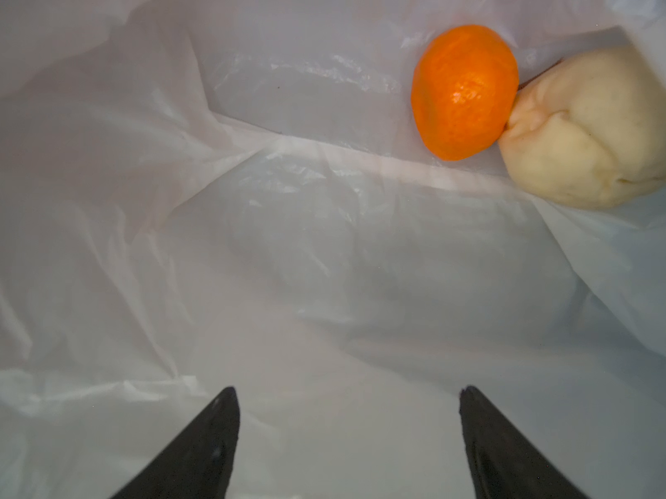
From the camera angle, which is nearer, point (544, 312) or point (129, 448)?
point (544, 312)

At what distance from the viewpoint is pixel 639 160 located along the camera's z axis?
0.355 feet

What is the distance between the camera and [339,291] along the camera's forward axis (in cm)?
20.3

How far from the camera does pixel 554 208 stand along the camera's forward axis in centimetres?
16.8

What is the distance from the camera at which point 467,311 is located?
0.180 metres

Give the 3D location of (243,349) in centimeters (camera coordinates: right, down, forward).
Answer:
(-6.8, 7.1, 22.1)

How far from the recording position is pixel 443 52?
0.463 ft

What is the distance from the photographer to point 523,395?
0.560 ft

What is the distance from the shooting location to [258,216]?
0.220 metres

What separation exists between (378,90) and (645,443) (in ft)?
0.868

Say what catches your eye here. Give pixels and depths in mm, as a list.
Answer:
- cream fruit (598, 129): 112 mm
- orange fruit (465, 90): 137 mm

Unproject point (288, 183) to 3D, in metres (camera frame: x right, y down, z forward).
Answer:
(-0.033, -0.047, 0.214)

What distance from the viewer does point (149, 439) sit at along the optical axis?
0.790 feet

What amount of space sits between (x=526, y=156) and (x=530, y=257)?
0.217 feet

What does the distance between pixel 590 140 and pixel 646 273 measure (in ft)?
0.333

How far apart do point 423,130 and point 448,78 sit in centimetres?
2.8

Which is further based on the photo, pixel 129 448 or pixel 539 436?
pixel 129 448

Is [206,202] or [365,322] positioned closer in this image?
[365,322]
